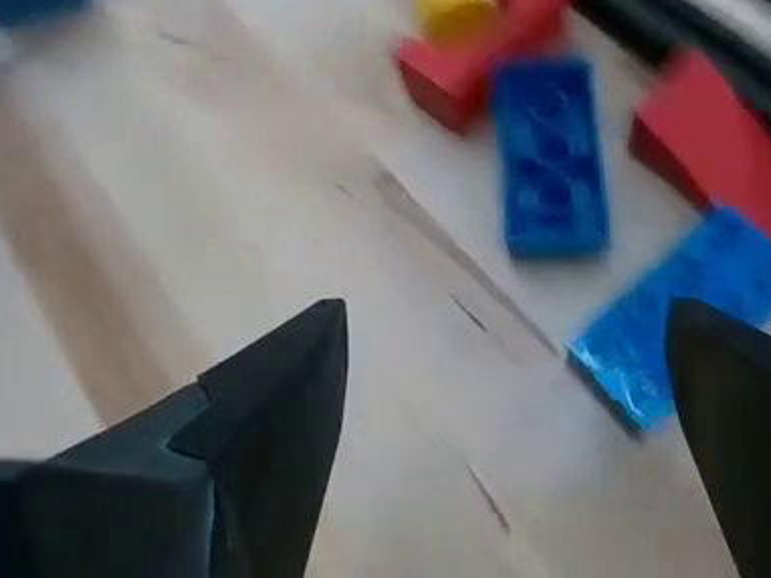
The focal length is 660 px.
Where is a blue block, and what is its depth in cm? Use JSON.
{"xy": [541, 102], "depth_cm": 21.9}
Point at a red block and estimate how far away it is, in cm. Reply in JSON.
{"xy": [703, 142], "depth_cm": 20.6}
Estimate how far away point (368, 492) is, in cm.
19.9
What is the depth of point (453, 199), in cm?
23.3
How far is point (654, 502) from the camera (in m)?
0.185
